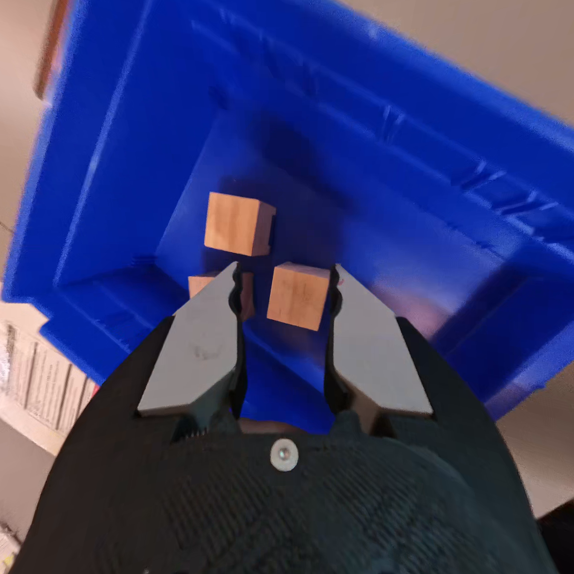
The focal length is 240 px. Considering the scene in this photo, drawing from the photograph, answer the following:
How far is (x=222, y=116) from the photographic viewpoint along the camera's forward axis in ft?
0.65

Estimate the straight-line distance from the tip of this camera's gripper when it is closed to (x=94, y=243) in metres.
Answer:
0.15

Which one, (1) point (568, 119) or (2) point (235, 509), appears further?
(1) point (568, 119)

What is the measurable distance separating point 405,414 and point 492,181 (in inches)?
4.29

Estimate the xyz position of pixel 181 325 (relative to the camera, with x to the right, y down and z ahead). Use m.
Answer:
(-0.038, 0.014, 0.087)

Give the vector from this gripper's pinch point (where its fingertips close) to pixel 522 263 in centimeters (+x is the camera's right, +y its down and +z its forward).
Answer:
(15.1, 0.0, 0.1)

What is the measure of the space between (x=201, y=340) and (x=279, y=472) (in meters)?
0.05

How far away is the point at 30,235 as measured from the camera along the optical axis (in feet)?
0.47

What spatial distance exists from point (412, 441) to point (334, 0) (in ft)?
0.45

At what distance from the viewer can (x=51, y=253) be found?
160 mm

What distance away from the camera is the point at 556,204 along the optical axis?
96 millimetres

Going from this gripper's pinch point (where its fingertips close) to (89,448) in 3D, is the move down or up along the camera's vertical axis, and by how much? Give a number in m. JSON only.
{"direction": "down", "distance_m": 0.051}

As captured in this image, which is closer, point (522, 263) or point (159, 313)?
point (522, 263)

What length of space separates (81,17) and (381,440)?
0.20m

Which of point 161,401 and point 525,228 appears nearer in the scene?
point 161,401

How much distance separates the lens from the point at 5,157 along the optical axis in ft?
0.88

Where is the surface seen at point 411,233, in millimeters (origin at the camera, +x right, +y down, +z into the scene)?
(92, -39, 177)

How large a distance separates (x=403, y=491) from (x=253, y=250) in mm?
150

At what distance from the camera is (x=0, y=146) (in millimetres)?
268

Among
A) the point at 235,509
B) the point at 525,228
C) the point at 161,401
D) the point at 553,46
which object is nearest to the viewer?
the point at 235,509

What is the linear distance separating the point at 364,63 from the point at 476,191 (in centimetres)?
7.9

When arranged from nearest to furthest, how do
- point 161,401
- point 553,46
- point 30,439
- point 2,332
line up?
point 161,401
point 553,46
point 2,332
point 30,439

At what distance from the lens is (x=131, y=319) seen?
18.7 cm

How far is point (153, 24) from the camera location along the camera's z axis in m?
0.13

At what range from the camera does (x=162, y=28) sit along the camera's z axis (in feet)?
0.45

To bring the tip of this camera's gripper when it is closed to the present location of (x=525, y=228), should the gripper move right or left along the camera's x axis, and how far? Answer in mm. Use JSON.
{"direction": "right", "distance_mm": 120}

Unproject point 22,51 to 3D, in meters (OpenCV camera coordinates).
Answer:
(-0.263, -0.234, 0.240)
